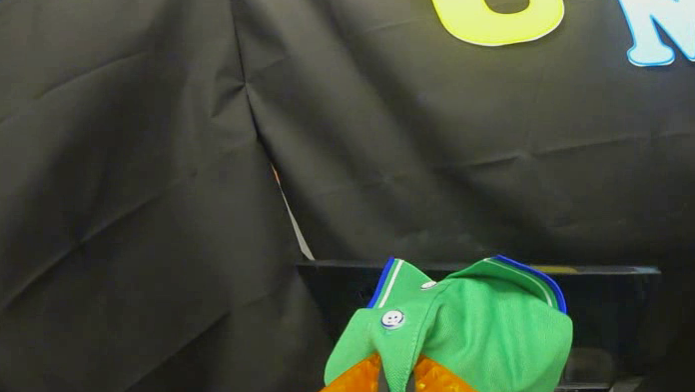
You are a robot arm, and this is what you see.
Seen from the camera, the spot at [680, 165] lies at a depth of 42.6cm.
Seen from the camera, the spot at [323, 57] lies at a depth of 68.3cm.
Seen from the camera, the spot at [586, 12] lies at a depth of 44.0cm.
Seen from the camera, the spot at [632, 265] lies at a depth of 53.4cm.
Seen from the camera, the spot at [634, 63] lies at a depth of 42.5cm.
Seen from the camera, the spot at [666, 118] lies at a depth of 42.1cm.
